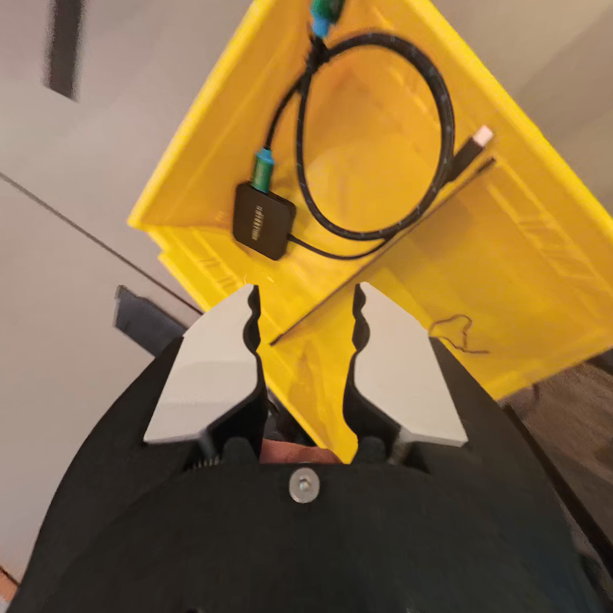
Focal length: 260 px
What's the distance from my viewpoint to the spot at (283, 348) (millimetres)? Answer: Approximately 231 mm.
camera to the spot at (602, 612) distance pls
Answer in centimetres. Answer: I'd estimate 87.0 cm.
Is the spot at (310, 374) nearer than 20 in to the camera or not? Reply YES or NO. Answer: YES.
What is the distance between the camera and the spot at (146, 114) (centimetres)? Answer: Roughly 28.0 cm.
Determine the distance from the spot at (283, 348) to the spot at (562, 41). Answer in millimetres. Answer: Roughly 302 mm in a straight line.
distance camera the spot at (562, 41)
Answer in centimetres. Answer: About 17.9 cm from the camera.
